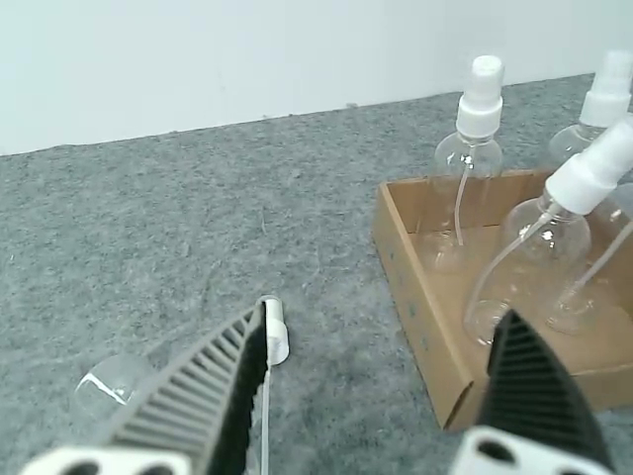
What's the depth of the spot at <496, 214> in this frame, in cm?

Roughly 34.4 centimeters from the viewpoint.

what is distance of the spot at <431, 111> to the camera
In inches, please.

Roughly 20.5 inches from the viewpoint.

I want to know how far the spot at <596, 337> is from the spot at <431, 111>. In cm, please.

About 32.4 centimeters.

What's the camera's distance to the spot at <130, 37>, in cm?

Looks like 41.7 centimeters.

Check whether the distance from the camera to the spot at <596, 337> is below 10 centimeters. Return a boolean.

false

